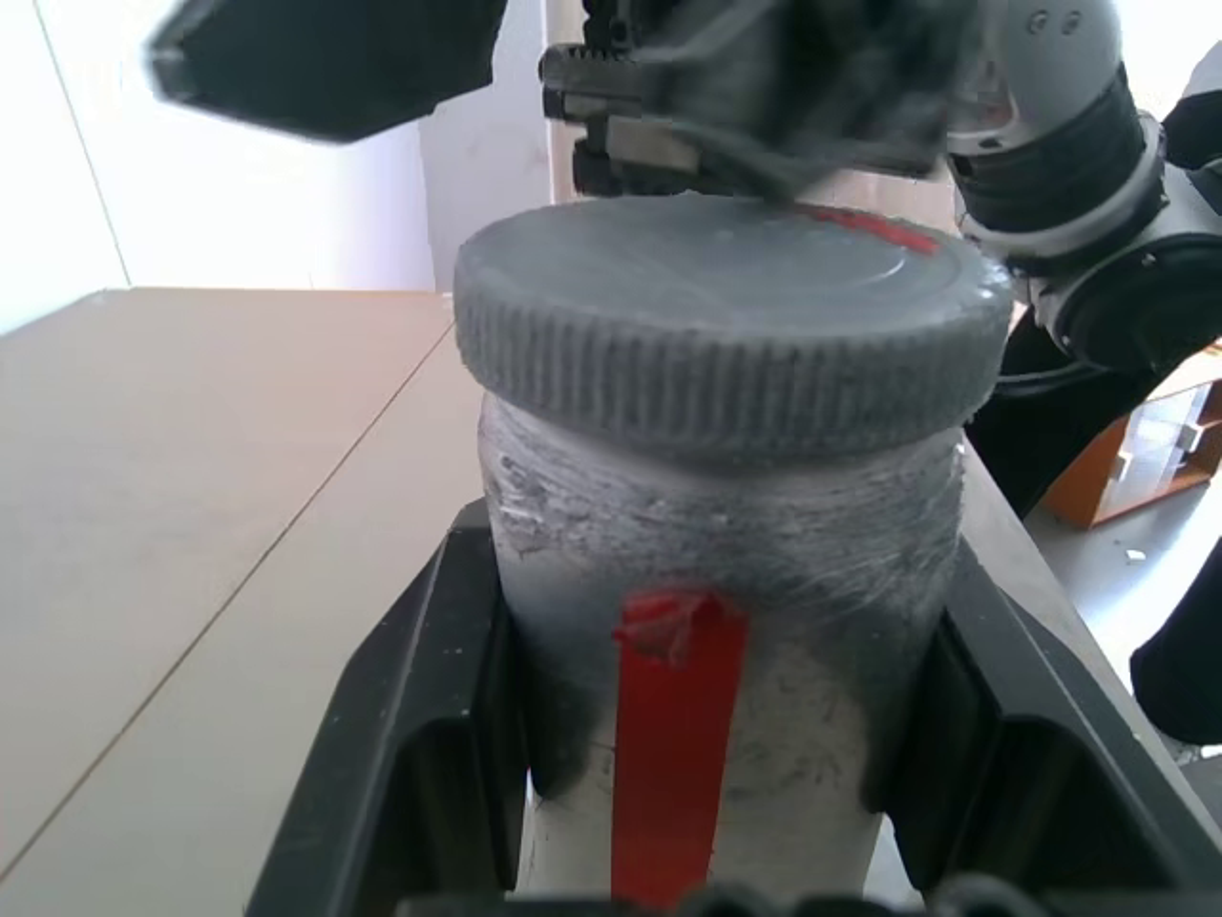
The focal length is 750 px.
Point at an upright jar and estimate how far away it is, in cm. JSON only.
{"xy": [718, 614], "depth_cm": 5.8}
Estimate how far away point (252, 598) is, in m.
0.345
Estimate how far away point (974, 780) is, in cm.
6.2
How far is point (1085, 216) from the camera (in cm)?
23.8
